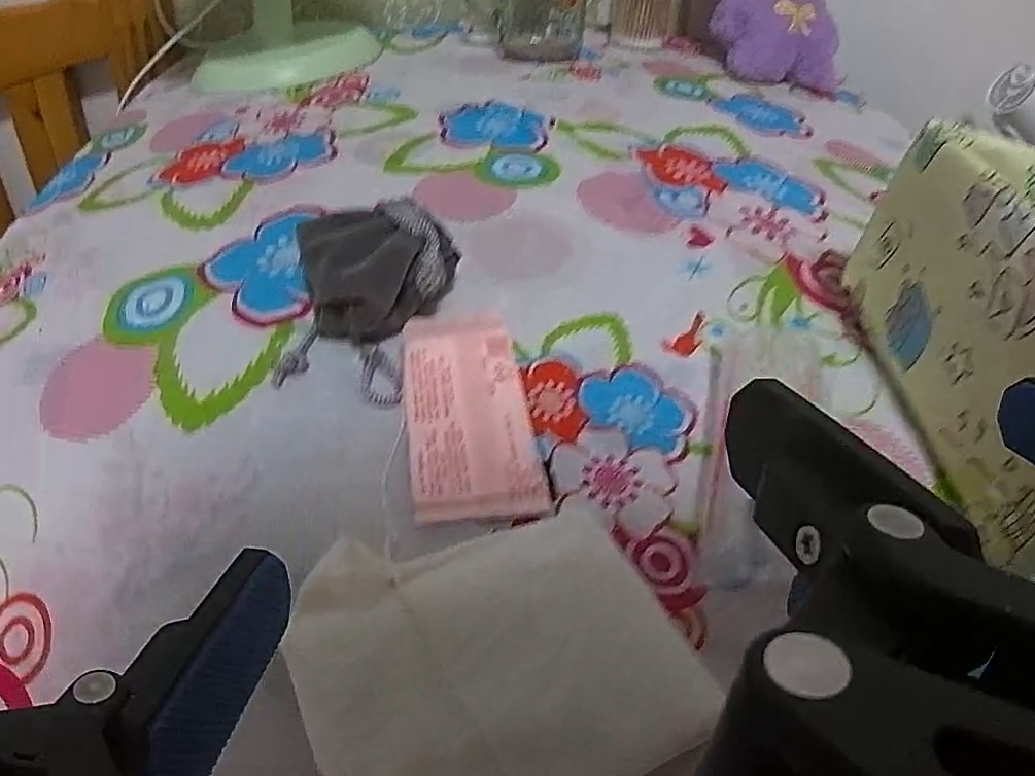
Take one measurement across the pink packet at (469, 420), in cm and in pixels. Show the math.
True span ≈ 3.8 cm
Edges: (405, 427), (528, 414)
Apparent span = √((528 - 405)² + (427 - 414)²) = 124 px
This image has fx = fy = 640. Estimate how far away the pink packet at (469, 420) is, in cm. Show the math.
Distance = focal length × true span / apparent span = 640 × 3.8 / 124 = 19.6 cm
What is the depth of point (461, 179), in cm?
32.6
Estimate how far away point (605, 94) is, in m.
0.44
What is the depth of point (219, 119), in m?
0.39
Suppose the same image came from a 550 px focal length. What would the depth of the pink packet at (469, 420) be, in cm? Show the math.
Distance = focal length × true span / apparent span = 550 × 3.8 / 124 = 16.9 cm
